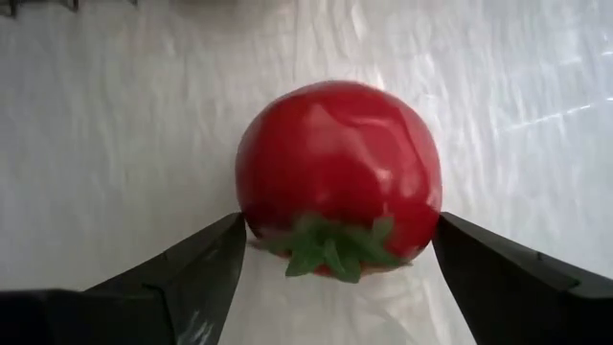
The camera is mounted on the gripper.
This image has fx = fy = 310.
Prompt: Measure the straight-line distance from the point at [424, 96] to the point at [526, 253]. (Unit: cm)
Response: 10.2

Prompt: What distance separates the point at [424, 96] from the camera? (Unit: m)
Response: 0.158

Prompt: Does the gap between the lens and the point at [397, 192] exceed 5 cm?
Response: Yes.

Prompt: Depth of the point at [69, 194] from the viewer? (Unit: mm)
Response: 138

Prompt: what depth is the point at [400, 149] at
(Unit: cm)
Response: 8.5

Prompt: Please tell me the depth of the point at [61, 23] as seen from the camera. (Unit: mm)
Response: 143

